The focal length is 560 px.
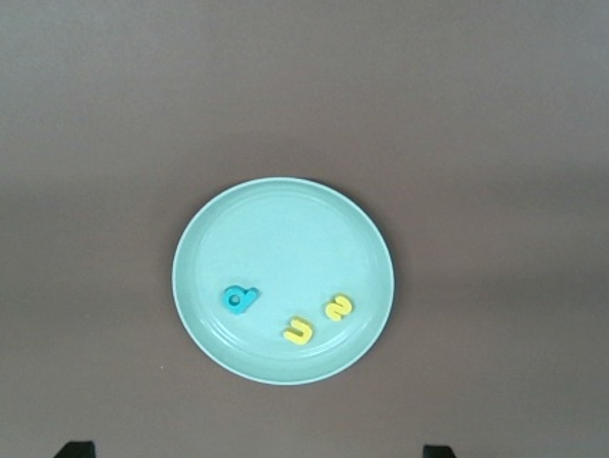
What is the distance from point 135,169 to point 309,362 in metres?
0.241

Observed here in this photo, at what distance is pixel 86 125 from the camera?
0.489 m

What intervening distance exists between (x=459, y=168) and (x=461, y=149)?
1.6 cm

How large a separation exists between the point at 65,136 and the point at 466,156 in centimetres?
35.2

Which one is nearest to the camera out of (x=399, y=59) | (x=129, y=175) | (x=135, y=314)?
(x=399, y=59)

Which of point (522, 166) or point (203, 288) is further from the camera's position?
point (203, 288)

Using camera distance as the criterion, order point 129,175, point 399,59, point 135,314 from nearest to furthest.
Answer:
point 399,59
point 129,175
point 135,314

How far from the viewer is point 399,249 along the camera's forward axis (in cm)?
50.1

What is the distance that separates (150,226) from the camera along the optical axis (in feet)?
1.676

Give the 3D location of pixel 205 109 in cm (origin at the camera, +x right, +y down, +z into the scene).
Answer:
(-8.5, -10.2, 47.9)

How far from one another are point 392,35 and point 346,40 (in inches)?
1.45

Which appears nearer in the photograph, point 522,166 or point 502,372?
point 522,166

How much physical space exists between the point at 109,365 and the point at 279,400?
17.7cm

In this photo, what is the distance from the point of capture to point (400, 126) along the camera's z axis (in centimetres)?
47.2

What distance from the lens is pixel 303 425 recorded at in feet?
1.835

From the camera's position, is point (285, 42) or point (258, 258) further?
point (258, 258)

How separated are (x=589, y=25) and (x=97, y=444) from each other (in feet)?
2.007

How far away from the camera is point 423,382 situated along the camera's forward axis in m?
0.536

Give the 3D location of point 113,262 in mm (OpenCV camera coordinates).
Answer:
(-181, 32, 523)

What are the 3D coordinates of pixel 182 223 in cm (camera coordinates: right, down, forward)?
(-11.2, -0.4, 50.8)

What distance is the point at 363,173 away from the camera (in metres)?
0.485

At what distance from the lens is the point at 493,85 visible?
0.459m

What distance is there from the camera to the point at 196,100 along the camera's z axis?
0.477 m
